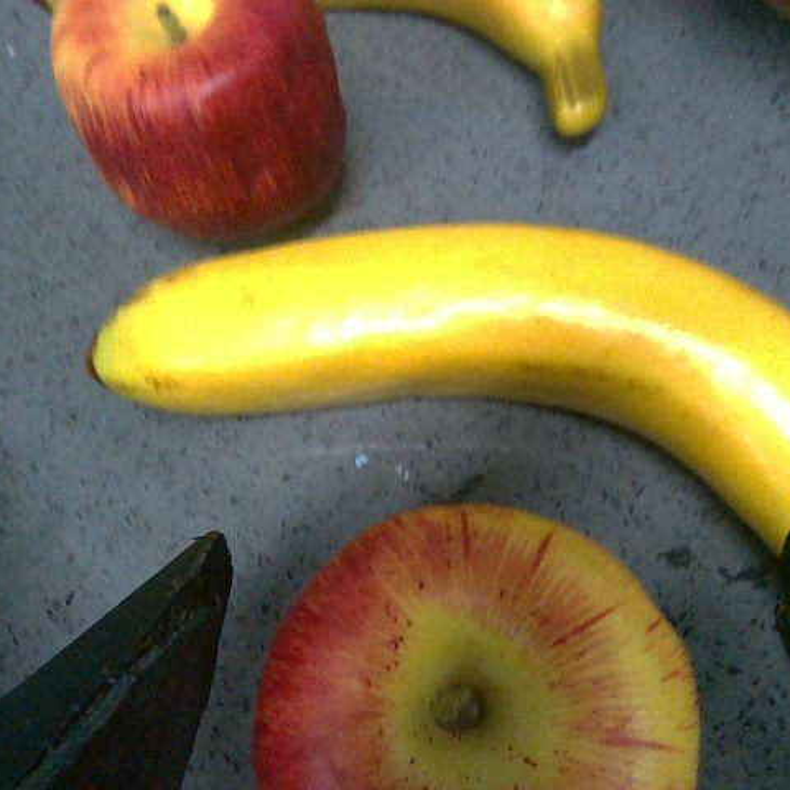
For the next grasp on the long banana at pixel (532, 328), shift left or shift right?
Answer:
Right.
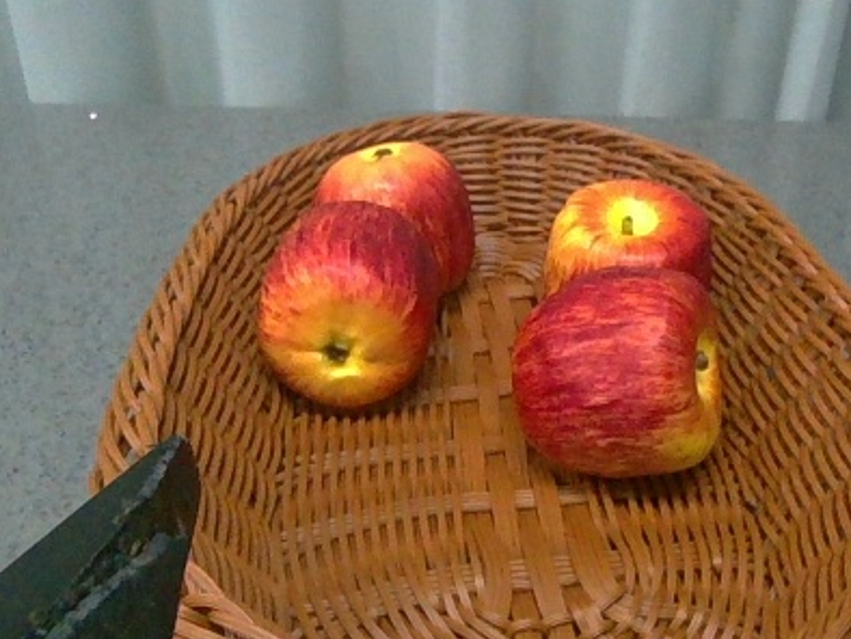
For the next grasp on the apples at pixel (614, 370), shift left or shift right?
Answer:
Right.
